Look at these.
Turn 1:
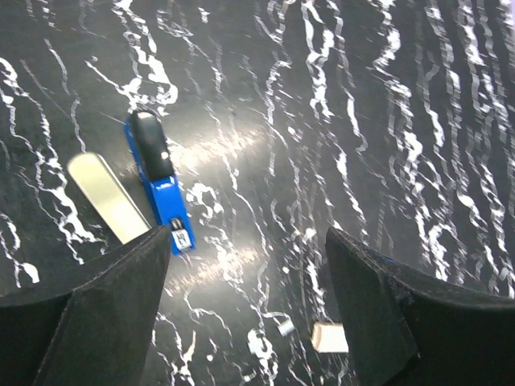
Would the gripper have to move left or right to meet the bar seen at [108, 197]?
left
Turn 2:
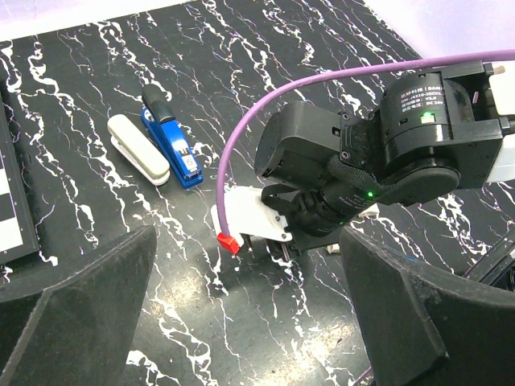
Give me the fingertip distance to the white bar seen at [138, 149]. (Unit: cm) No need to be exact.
32
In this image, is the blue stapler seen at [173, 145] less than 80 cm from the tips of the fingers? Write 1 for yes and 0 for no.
1
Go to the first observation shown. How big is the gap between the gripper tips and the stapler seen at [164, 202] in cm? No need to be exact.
17
